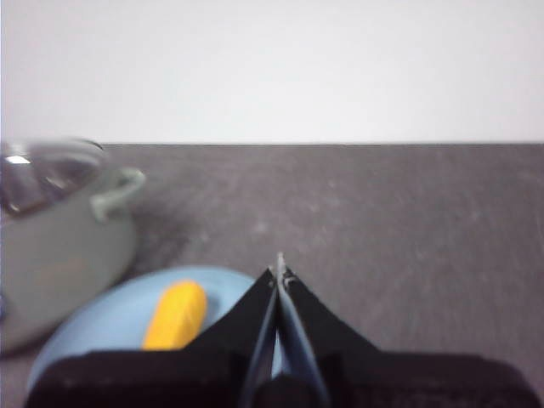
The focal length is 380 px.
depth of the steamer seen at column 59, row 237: 0.33 m
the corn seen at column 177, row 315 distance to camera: 0.32 m
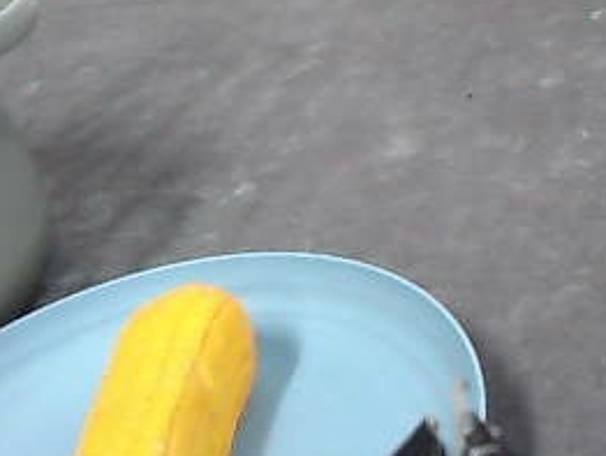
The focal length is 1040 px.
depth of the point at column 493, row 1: 0.62 m
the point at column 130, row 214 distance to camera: 0.50 m
